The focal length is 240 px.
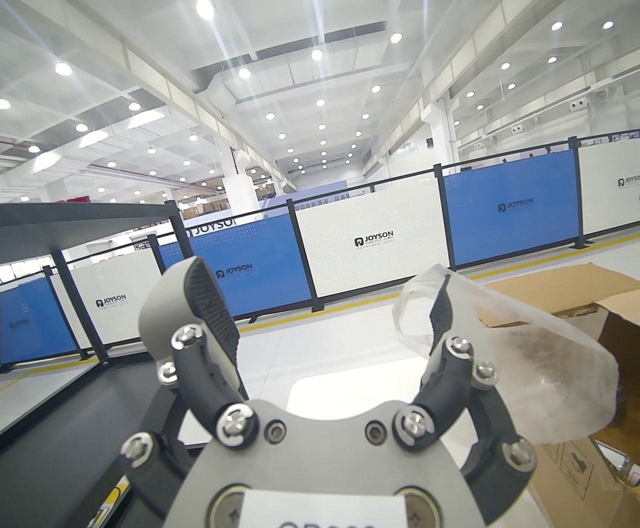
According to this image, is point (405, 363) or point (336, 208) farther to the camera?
point (336, 208)

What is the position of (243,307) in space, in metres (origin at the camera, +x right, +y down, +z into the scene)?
(-0.891, 0.463, 2.562)

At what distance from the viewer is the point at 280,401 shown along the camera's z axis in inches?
53.31

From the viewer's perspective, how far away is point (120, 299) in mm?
2474

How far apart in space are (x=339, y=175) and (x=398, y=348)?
7.97 m

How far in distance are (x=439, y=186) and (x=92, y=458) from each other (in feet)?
8.82

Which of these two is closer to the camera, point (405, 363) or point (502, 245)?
point (405, 363)

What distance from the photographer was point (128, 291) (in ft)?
8.07

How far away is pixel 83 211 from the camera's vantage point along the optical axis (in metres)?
0.34

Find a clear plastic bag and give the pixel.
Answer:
(525, 360)

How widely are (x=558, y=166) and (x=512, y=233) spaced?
828mm

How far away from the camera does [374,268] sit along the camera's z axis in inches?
98.33

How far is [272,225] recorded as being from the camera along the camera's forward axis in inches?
94.10

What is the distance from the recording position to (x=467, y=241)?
8.009 ft

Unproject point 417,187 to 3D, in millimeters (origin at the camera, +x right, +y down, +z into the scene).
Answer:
(886, -750, 2321)

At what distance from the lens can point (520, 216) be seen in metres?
2.39

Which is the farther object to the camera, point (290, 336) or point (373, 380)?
point (290, 336)

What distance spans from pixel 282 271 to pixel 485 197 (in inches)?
86.00
